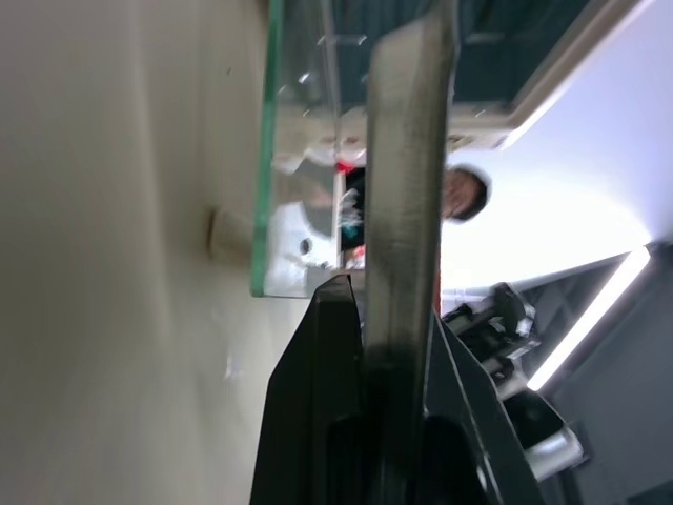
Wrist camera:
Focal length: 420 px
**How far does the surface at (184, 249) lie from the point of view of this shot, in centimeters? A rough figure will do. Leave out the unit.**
12

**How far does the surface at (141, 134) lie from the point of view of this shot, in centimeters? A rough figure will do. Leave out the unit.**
10

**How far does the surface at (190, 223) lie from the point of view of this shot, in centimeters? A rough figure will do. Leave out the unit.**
12

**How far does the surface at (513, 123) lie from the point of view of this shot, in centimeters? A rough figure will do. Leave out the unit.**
36

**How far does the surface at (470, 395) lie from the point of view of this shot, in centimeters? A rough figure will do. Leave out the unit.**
6

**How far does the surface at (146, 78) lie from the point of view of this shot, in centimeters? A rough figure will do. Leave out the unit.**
10

